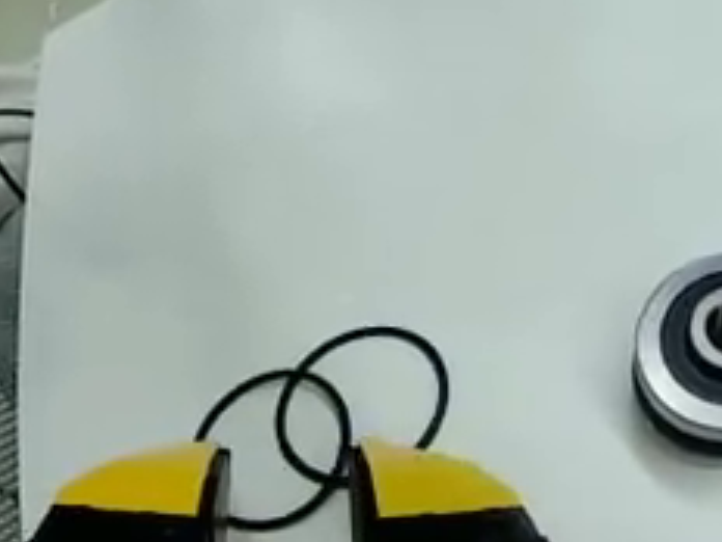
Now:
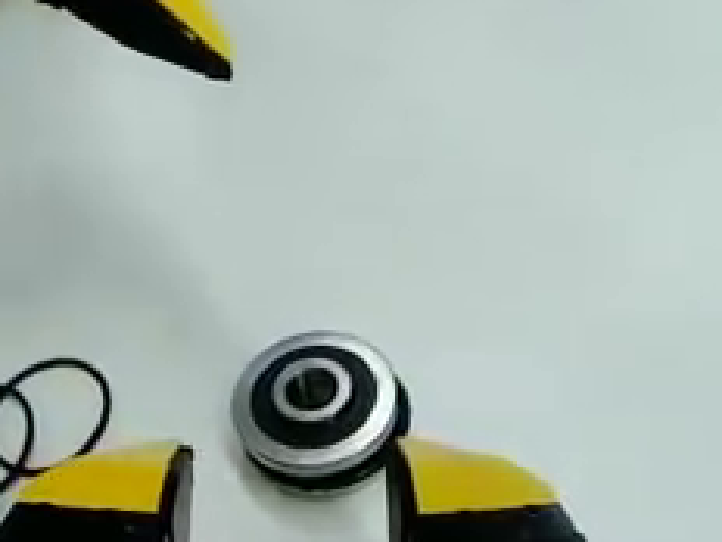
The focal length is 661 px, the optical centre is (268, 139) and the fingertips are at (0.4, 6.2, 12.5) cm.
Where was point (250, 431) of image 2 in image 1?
[662, 383]
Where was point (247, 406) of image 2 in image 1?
[656, 351]
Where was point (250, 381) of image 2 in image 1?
[656, 319]
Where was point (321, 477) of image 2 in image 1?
out of view
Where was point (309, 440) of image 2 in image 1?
out of view
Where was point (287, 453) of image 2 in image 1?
[707, 411]
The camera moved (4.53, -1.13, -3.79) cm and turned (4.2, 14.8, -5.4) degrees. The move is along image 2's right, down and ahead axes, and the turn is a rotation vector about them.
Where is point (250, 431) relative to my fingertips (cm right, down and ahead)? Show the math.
In image 1: (662, 383)
Lens distortion: too large to triangulate
Estimated depth ≈ 14.9 cm
Right of the camera ≈ -0.4 cm
Down from the camera ≈ 7.1 cm
From the fingertips = (right, down, depth) − fingertips = (-0.4, 7.1, 14.9) − (0.4, 6.2, 12.5) = (-0.8, 0.9, 2.4) cm
Would the fingertips close on that exact spot? no
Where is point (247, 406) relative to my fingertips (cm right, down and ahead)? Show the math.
In image 1: (656, 351)
Lens distortion: too large to triangulate
Estimated depth ≈ 15.5 cm
Right of the camera ≈ -0.5 cm
Down from the camera ≈ 6.6 cm
From the fingertips = (right, down, depth) − fingertips = (-0.5, 6.6, 15.5) − (0.4, 6.2, 12.5) = (-0.9, 0.4, 3.0) cm
Would the fingertips close on that exact spot? no
